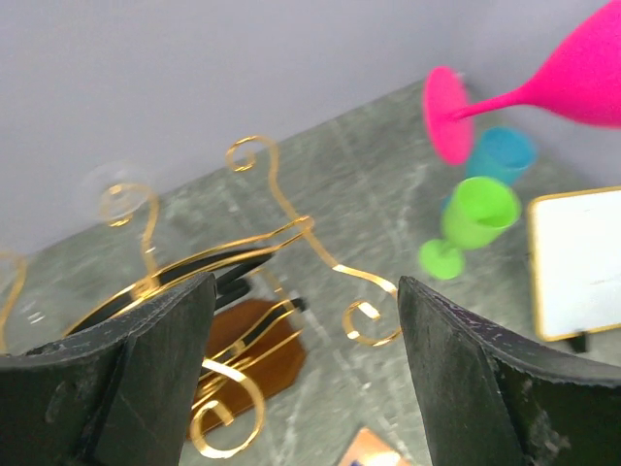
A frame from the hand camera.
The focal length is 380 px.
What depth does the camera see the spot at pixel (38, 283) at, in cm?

I'd estimate 57.0 centimetres.

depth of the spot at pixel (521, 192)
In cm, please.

Maybe 71.9 centimetres.

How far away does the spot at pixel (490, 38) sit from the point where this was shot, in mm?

Roughly 807 millimetres from the viewpoint.

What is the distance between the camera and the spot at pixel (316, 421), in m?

Maybe 0.500 metres.

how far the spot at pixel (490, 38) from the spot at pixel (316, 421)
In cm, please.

Somewhere around 82.9 centimetres.

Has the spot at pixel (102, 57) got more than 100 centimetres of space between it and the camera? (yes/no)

No.

